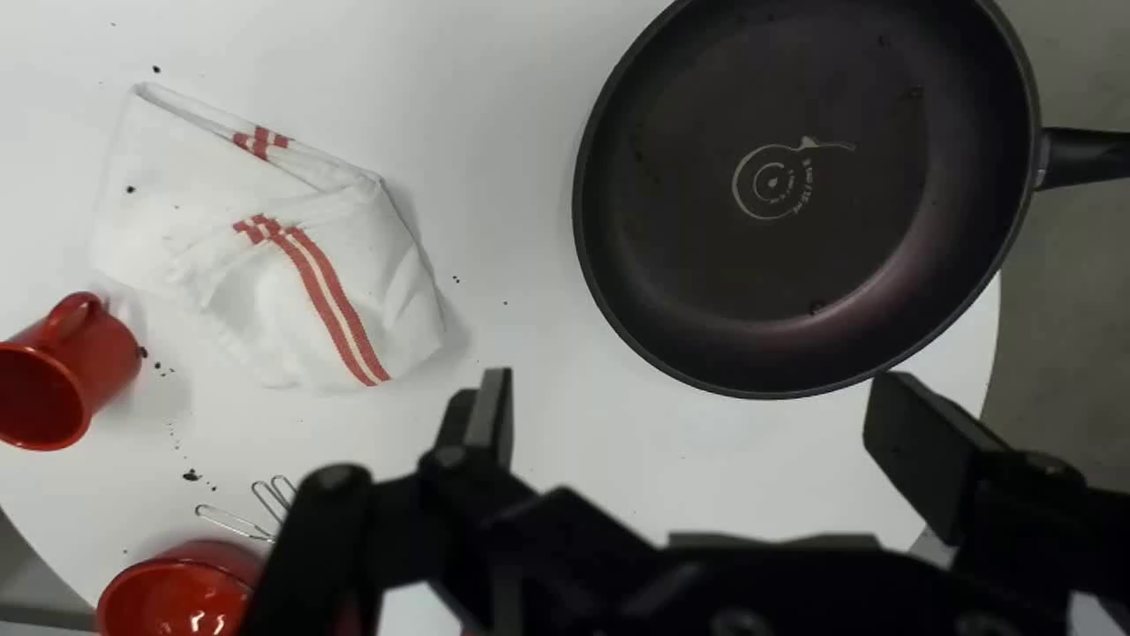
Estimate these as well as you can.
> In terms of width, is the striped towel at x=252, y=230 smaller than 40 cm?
yep
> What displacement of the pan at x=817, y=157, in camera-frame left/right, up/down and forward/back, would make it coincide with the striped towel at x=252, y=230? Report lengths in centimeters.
left by 40.7, then down by 5.8, then back by 2.5
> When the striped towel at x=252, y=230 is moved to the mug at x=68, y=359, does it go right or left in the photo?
left
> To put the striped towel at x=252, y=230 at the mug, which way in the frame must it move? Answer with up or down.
down
